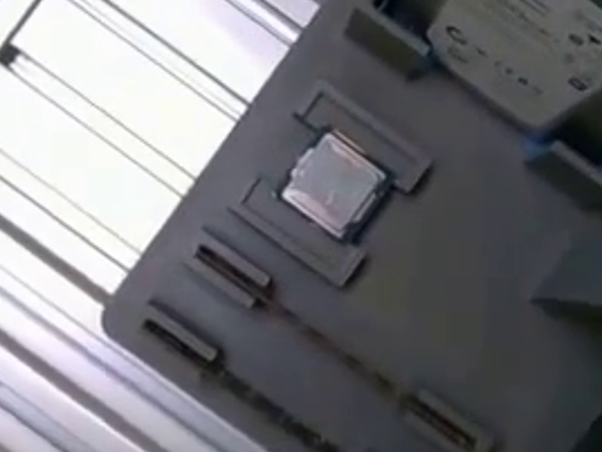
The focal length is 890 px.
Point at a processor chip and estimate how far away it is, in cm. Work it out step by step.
Location: (335, 187)
Edge pixels: (298, 159), (369, 210)
Apparent size = √((369 - 298)² + (210 - 159)²) = 87 px
Actual size ≈ 3.5 cm
Distance = focal length · actual size / apparent size = 890 · 3.5 / 87 = 35.8 cm
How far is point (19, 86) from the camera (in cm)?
37.5
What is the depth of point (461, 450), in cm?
35.2
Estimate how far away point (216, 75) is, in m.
0.376
